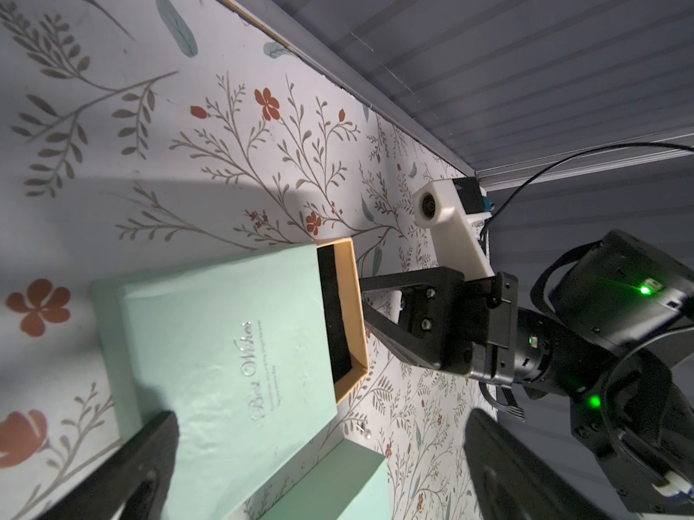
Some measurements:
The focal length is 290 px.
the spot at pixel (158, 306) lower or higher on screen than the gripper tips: higher
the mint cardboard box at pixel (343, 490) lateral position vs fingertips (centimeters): 1.5 right
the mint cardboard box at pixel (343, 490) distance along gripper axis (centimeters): 3.7
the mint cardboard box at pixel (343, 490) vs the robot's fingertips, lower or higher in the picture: lower
